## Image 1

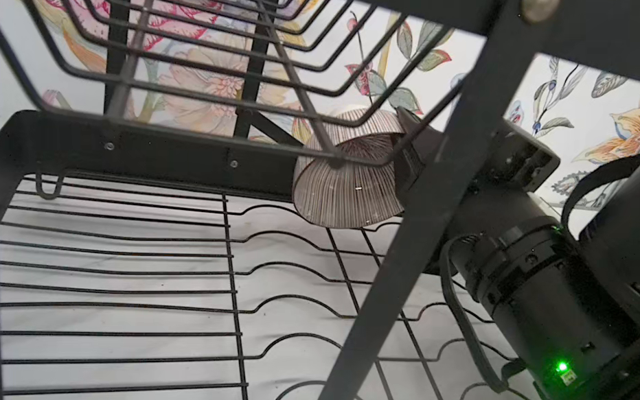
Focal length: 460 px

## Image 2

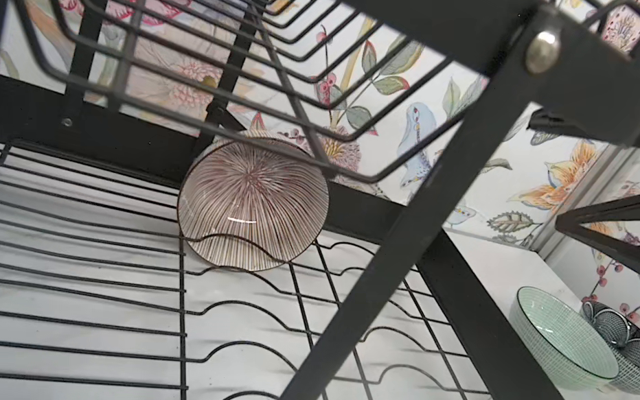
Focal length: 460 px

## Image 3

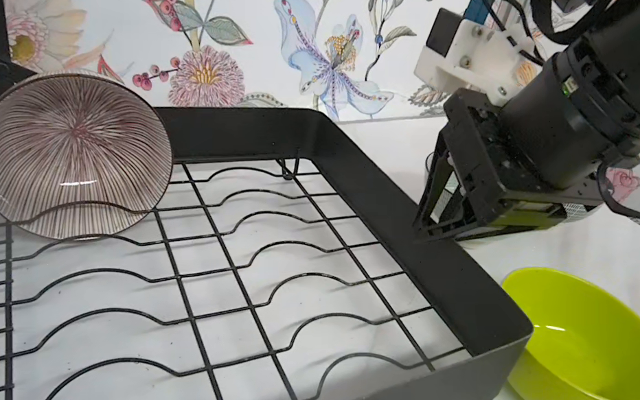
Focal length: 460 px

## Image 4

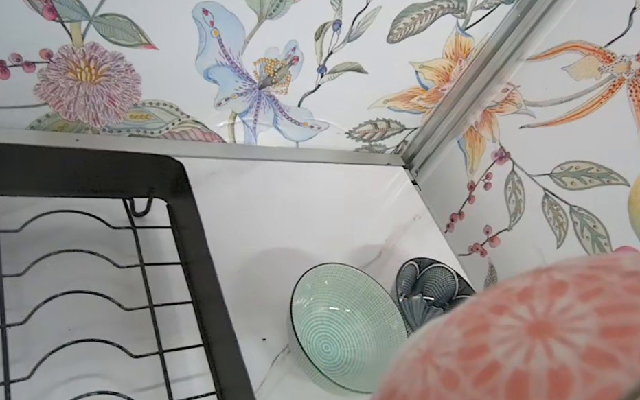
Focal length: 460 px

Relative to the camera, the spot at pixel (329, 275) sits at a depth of 41 cm.
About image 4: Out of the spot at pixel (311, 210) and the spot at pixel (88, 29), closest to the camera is the spot at pixel (88, 29).
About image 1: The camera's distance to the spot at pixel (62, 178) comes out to 37 cm.
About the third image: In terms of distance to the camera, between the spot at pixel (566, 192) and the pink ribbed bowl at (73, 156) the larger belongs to the pink ribbed bowl at (73, 156).
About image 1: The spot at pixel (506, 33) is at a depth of 10 cm.
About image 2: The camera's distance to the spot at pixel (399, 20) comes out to 10 cm.
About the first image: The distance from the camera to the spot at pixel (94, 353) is 27 cm.
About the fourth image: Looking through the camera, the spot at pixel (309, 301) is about 40 cm away.
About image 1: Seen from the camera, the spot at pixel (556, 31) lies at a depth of 10 cm.
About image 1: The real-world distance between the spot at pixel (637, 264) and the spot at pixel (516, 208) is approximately 8 cm.
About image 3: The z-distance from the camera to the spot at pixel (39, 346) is 25 cm.
